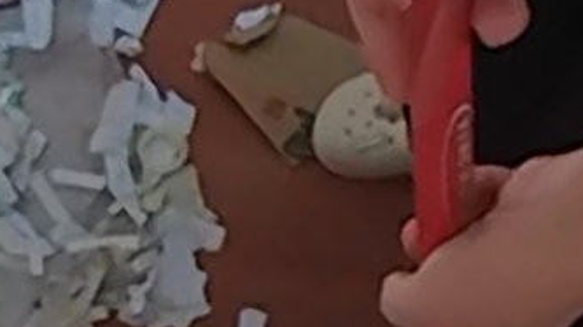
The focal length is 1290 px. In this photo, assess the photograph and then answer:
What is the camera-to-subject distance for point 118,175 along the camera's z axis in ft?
4.271

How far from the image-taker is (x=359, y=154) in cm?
128.8

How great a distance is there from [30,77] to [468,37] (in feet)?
3.068

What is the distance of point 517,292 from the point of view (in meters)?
0.484

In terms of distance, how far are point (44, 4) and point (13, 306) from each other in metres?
0.320

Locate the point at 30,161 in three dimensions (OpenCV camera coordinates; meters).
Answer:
(-0.264, -0.001, 1.294)

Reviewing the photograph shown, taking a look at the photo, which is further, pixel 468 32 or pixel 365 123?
pixel 365 123

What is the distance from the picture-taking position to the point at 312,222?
1.306 metres

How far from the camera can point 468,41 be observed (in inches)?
17.58

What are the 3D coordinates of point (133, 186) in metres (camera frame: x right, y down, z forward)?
(-0.159, 0.023, 1.301)

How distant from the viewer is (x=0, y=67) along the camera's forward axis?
1310 mm

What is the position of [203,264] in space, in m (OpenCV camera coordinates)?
(-0.087, 0.101, 1.286)

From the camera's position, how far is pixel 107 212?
1292 mm

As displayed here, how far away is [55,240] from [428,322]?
0.810 metres

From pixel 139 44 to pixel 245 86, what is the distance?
0.123m

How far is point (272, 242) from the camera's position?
1.298m

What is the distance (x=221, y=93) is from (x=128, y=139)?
10.7 cm

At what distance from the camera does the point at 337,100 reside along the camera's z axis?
131.1cm

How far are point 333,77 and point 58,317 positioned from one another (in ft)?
1.209
